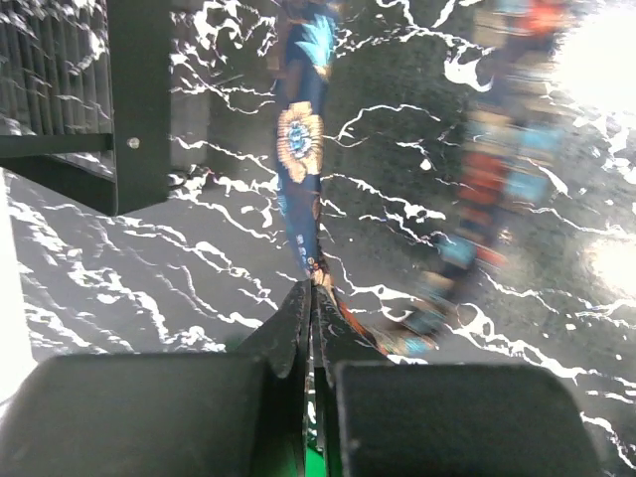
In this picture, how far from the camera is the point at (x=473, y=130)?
Its depth is about 226 millimetres.
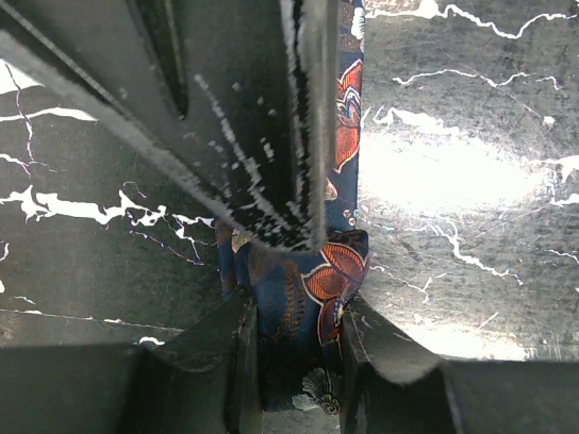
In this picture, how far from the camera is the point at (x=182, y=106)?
Its depth is about 66 millimetres.
